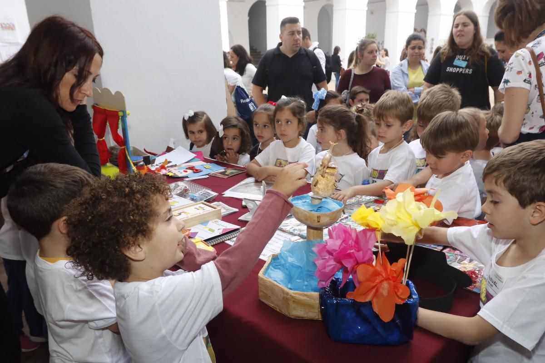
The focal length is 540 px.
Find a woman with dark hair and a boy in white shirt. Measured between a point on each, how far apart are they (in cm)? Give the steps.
Woman with dark hair: pixel (468, 63), depth ≈ 321.1 cm
Boy in white shirt: pixel (392, 147), depth ≈ 255.0 cm
Gap in the image plane ≈ 80.5 cm
Depth gap = 321.1 − 255.0 = 66.1 cm
Straight-line distance = √(gap in the image plane² + depth gap²) = √(80.5² + 66.1²) = 104.2 cm
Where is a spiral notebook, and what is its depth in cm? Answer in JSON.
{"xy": [214, 231], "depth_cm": 191.4}
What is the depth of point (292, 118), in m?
2.817
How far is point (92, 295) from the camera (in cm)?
148.4
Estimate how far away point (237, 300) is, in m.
1.519
